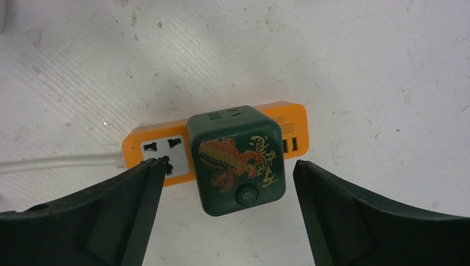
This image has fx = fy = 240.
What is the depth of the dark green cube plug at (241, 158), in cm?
14.6
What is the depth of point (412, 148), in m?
0.291
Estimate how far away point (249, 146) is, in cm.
14.2
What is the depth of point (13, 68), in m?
0.186
